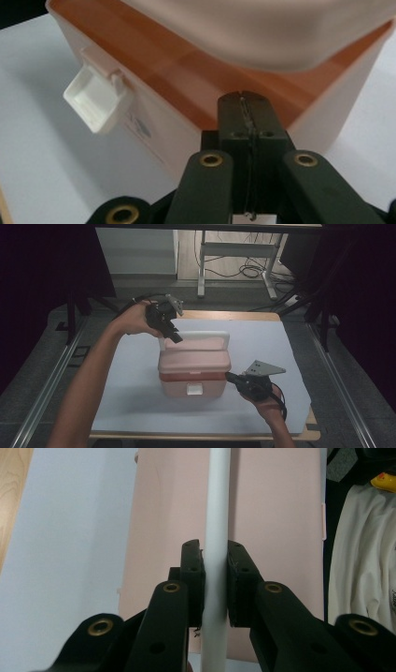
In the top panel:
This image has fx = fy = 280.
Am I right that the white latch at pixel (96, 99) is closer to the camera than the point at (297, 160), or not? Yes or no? no
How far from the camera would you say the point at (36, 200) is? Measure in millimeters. around 252 mm
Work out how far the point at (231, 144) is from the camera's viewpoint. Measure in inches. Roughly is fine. around 3 in
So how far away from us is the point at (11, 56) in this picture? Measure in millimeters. around 396 mm
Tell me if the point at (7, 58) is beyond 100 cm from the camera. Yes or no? no
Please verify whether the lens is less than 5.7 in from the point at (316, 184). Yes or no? yes
